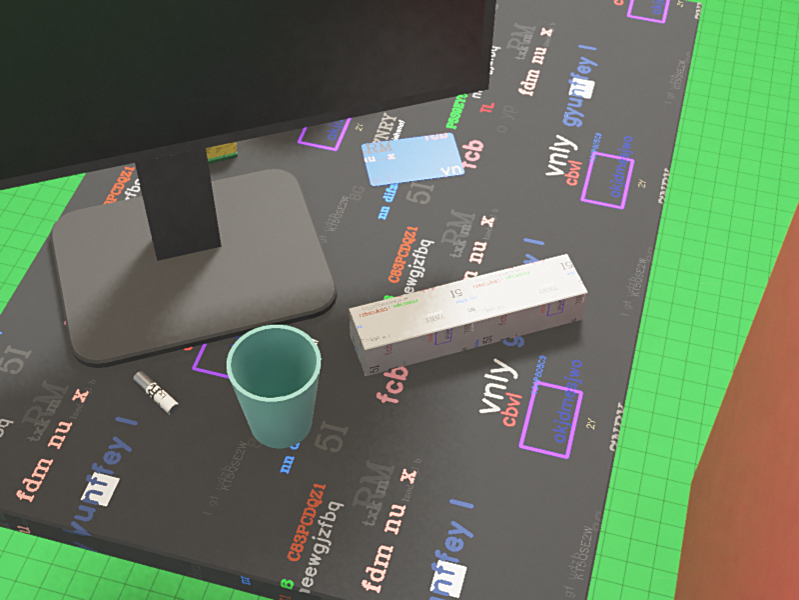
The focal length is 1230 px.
Straight-line distance, the monitor located at (185,104) to the box located at (466,314): 0.269 meters.
Between point (11,272) and the card located at (411,159), the one lying at greater depth is point (11,272).
From where the picture was taken, the box located at (466,314) is about 0.968 meters away.
From the lens, point (777,511) is about 1.142 meters away.
Relative to the camera, the monitor located at (185,104) sits at a depth of 0.901 meters.
The cup located at (276,375) sits 0.940 meters from the camera.
The card located at (411,159) and point (106,334) sit about 0.322 meters from each other.
